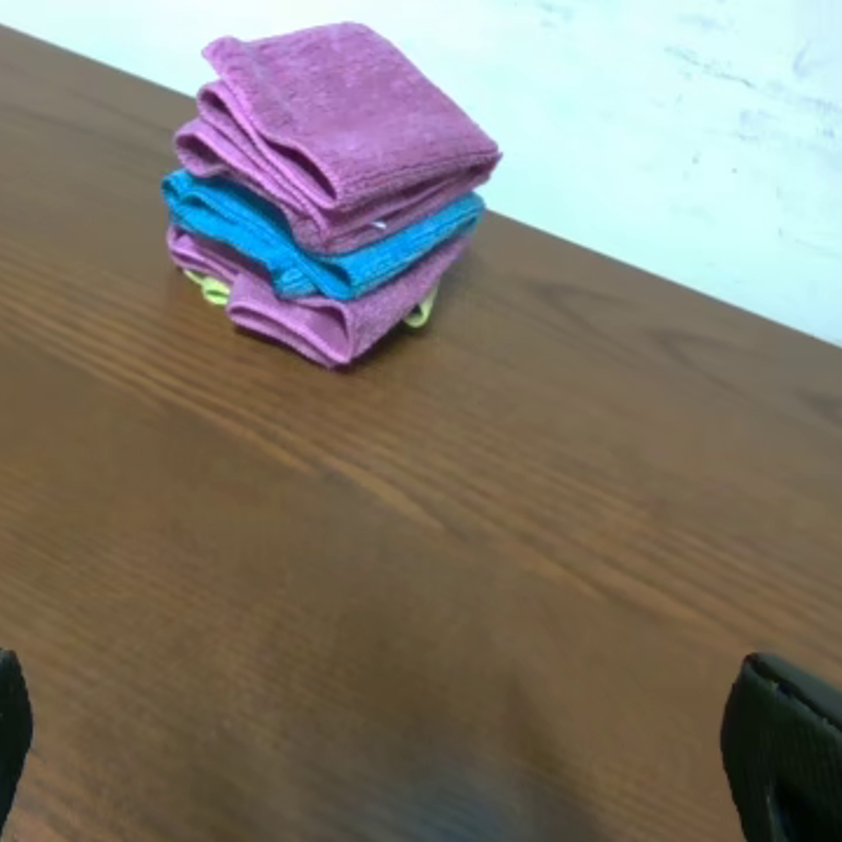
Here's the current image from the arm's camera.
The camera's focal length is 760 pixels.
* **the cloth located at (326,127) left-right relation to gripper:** Left
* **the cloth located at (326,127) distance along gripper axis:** 31 centimeters
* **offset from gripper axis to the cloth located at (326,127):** Left: 2 centimeters, up: 4 centimeters
